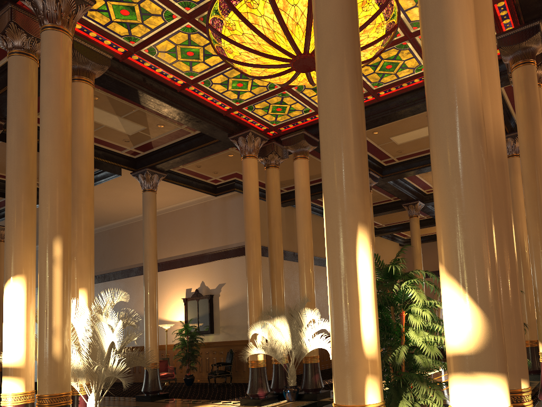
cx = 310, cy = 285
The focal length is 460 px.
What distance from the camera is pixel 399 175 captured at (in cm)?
1369

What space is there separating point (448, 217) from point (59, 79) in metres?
5.27

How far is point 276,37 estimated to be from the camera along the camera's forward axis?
6653mm

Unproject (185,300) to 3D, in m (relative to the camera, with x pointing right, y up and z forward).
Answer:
(-4.19, -0.52, 15.85)

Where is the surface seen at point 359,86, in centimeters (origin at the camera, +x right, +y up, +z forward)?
(36, 147, 339)

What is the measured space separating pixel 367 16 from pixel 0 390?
644 inches

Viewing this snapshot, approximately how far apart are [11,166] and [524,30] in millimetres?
7568

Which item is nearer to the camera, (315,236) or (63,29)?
(63,29)

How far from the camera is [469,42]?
9.49ft

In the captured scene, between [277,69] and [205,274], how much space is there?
9292 mm

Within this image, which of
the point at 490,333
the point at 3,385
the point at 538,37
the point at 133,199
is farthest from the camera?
the point at 133,199

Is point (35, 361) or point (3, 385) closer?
point (3, 385)

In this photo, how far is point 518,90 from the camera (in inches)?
282

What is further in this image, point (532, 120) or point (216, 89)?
point (216, 89)

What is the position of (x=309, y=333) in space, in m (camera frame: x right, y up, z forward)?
(0.06, -1.00, 9.57)

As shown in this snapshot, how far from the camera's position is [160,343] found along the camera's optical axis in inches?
655

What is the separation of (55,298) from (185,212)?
11.4 m

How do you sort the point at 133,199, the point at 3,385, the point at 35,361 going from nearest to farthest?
the point at 3,385 → the point at 133,199 → the point at 35,361

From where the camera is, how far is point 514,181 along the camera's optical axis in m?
11.1

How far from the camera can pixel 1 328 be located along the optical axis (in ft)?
52.8

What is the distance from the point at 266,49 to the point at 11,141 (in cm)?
373

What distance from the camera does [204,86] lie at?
343 inches

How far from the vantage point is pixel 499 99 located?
3608 mm
